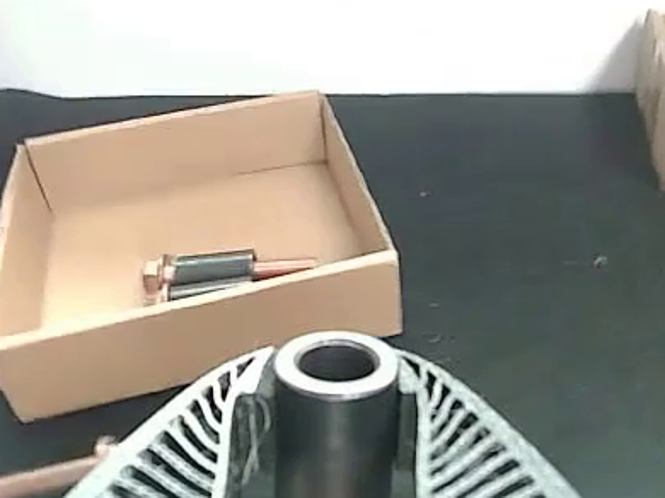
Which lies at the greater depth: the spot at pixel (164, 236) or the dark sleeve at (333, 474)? the spot at pixel (164, 236)
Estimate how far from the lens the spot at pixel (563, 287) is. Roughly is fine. 33cm
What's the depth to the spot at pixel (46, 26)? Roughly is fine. 51cm
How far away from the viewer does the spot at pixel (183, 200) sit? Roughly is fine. 41cm
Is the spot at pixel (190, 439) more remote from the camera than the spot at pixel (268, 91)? no
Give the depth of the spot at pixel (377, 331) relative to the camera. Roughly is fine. 31cm
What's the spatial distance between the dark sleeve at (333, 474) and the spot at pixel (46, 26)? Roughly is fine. 46cm
